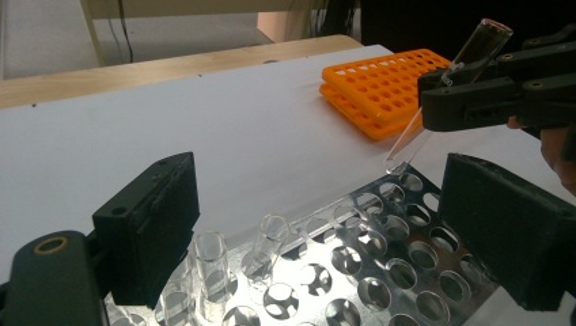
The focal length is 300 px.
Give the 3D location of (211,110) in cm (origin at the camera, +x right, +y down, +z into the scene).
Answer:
(-9.6, -6.6, 37.6)

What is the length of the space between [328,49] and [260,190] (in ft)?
1.403

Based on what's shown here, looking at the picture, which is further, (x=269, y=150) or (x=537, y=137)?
(x=537, y=137)

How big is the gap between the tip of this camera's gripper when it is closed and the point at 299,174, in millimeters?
208

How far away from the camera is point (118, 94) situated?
371mm

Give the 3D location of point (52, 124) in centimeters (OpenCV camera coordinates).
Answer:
(-25.4, -4.1, 31.6)

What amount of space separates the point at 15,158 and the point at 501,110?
387 millimetres

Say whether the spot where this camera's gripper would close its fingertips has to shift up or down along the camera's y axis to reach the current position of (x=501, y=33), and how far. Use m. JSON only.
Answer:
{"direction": "up", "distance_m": 0.066}

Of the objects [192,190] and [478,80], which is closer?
[192,190]

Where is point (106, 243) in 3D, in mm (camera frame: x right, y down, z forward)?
(-40, 18, 65)

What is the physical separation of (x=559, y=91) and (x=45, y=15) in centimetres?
274.5

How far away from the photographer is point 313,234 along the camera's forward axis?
0.184 meters

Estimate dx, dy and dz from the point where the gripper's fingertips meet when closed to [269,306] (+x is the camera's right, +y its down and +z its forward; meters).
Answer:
(-0.019, 0.067, 0.037)

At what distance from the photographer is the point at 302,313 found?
149mm

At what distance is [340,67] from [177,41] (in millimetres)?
1878

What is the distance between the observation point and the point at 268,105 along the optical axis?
0.404 metres

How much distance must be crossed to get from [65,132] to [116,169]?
0.081 m

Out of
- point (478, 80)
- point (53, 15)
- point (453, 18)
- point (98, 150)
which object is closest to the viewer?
point (478, 80)

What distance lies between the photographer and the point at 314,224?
0.620 ft

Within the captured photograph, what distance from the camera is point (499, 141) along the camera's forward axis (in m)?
0.429

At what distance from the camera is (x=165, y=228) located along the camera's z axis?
0.076 metres

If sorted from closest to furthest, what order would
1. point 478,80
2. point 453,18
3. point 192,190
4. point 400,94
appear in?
point 192,190, point 478,80, point 400,94, point 453,18

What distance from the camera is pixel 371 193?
21.6 cm

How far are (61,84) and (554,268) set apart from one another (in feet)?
1.681

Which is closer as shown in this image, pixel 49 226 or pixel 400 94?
pixel 49 226

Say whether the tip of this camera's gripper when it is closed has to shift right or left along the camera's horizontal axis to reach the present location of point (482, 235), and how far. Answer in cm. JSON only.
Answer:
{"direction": "right", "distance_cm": 4.5}

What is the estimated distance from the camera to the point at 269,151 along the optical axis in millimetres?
339
